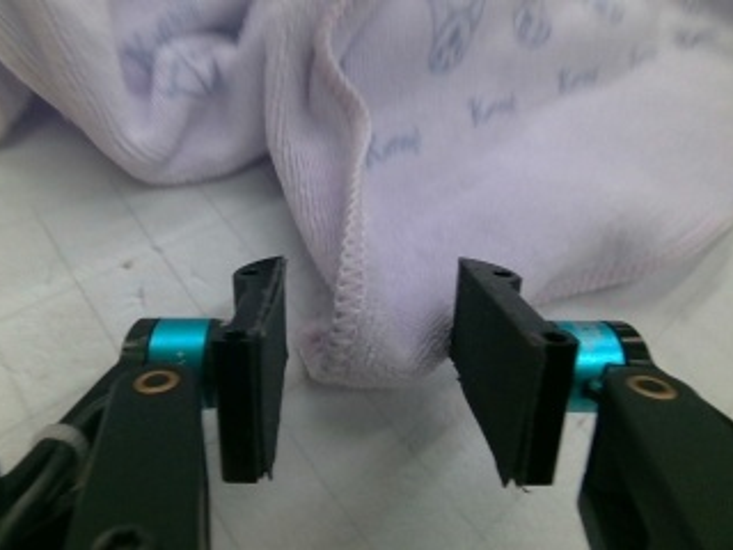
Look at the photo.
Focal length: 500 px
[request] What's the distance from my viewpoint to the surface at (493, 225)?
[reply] roughly 142 millimeters
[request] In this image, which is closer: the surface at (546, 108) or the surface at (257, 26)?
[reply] the surface at (257, 26)
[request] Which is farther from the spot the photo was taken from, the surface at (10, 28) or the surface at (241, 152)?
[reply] the surface at (241, 152)
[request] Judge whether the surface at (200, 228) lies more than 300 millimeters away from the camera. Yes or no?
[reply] no
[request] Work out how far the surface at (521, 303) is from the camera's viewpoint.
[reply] roughly 84 millimeters
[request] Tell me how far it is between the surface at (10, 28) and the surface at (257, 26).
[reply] roughly 55 millimeters
